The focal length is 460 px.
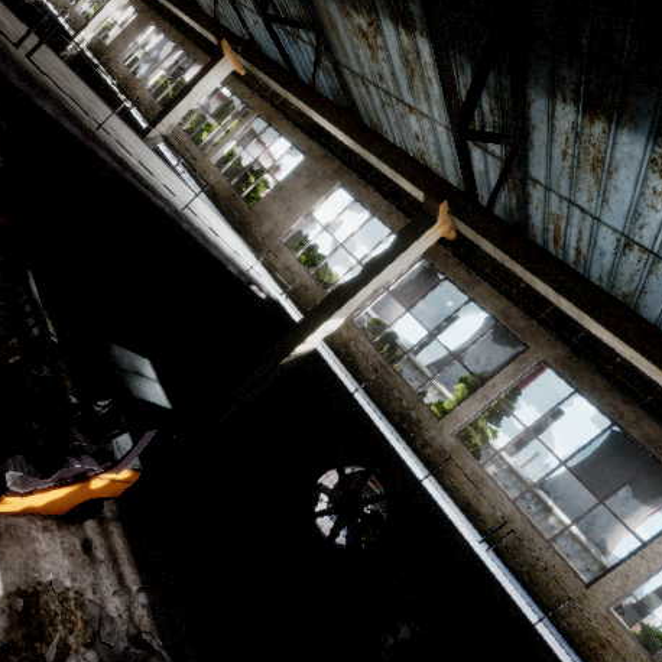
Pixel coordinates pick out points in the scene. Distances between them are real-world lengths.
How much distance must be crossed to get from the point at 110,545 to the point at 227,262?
18.0ft

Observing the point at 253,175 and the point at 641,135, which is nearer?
the point at 641,135

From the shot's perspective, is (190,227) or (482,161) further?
(482,161)

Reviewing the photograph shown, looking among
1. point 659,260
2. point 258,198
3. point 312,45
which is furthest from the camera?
point 258,198

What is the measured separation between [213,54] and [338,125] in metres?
13.0

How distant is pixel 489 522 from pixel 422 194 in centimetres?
691

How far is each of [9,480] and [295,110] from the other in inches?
608

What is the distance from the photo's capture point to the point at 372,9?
10.1 meters

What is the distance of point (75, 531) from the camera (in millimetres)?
6358

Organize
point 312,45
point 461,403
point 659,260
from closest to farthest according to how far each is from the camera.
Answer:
point 659,260
point 461,403
point 312,45

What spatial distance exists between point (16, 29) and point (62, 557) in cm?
828

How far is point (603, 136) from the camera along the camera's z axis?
24.1 ft

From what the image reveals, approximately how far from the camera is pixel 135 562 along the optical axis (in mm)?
6862

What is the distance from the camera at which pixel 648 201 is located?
7.56 meters

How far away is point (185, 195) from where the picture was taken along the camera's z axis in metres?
10.7

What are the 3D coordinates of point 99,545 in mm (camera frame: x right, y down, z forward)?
(-3464, 3206, 6518)

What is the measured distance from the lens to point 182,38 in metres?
22.6

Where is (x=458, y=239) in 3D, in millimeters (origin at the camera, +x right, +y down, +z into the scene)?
(3273, -2345, 12400)

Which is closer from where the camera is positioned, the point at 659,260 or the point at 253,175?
the point at 659,260

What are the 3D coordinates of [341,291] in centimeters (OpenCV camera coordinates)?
(19, -79, 955)

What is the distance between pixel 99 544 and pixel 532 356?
9.30 m

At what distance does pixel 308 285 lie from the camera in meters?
13.9

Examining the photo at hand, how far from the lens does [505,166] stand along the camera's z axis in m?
9.36
